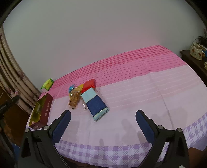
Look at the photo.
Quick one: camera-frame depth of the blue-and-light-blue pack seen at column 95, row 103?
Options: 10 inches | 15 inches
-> 10 inches
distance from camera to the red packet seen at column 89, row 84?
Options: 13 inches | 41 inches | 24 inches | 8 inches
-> 13 inches
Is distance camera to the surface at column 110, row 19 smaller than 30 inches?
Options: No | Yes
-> Yes
